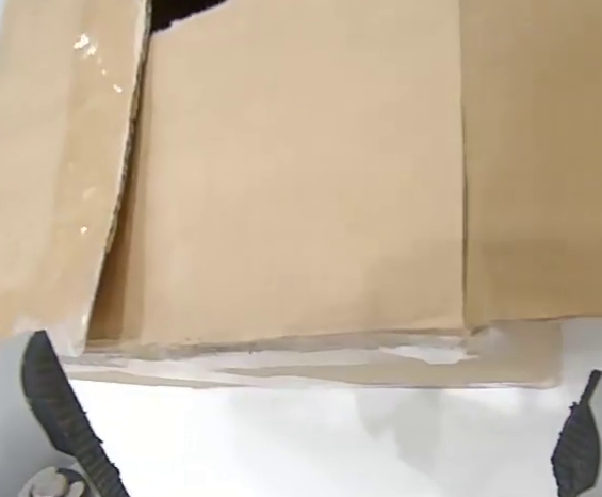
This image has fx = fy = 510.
1. How much is the distance from the surface at x=90, y=244 to the surface at x=600, y=102?
roughly 0.162 metres
2. camera to the surface at x=90, y=244 distance pls
The surface at x=90, y=244 sits about 0.190 metres away.
3. Which one's nearer, the surface at x=600, y=102 or the surface at x=149, y=436?
The surface at x=600, y=102 is nearer the lens.
